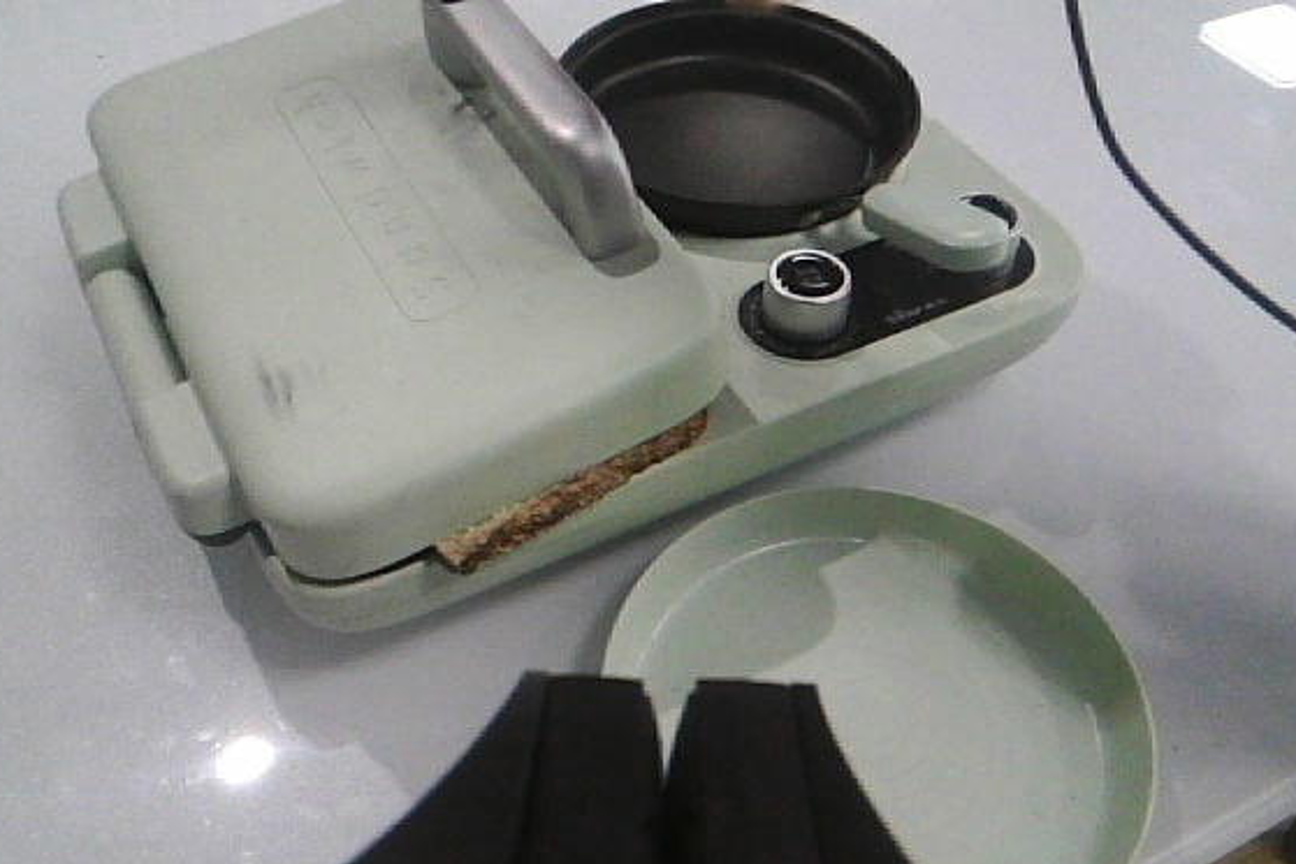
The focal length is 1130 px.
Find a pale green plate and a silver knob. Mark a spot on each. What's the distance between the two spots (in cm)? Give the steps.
Pale green plate: pixel (981, 693), depth ≈ 40.5 cm
Silver knob: pixel (805, 290), depth ≈ 43.1 cm
Difference across the image ≈ 16.0 cm
Depth difference = 43.1 - 40.5 = 2.6 cm
Total distance = sqrt(difference across the image^2 + depth difference^2) = sqrt(16.0^2 + 2.6^2) = 16.2 cm
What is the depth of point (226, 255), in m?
0.395
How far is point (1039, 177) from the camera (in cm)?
60.5
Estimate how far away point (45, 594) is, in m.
0.428
